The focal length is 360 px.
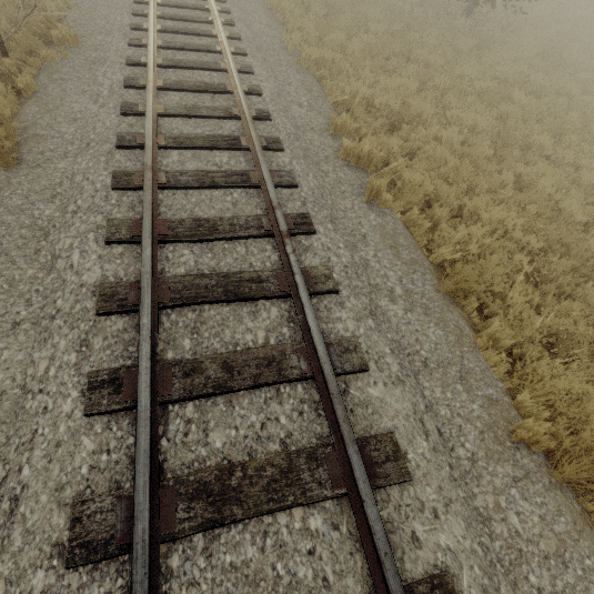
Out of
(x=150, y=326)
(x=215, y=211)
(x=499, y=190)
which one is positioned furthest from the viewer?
(x=499, y=190)

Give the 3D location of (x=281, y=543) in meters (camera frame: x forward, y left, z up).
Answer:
(2.53, 0.11, -1.76)

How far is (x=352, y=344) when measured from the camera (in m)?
3.60

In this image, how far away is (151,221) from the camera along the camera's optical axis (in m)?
4.01

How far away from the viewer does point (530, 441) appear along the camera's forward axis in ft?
11.4

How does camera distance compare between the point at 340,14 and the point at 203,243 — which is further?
the point at 340,14

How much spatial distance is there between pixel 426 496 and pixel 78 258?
4104 millimetres

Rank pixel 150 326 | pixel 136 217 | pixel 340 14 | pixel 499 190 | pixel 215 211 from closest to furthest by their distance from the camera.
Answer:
pixel 150 326, pixel 136 217, pixel 215 211, pixel 499 190, pixel 340 14

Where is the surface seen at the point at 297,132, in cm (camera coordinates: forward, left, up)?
(641, 0, 297)

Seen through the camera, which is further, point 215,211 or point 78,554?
point 215,211

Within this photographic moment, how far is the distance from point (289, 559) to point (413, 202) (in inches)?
206

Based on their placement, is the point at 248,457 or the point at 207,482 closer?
the point at 207,482

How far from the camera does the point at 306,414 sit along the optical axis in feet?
10.3

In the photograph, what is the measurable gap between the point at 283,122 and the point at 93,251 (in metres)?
4.18

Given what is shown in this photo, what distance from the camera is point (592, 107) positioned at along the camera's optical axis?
10.3m

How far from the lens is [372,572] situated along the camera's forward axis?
96.4 inches

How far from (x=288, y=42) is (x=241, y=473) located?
10.8 m

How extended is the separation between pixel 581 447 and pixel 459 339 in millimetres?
1507

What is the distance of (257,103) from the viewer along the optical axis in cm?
671

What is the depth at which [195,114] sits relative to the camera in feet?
19.7

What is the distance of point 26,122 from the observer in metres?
5.55

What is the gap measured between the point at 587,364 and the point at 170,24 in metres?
10.9

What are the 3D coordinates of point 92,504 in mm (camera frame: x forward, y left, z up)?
(2461, 1415, -1439)
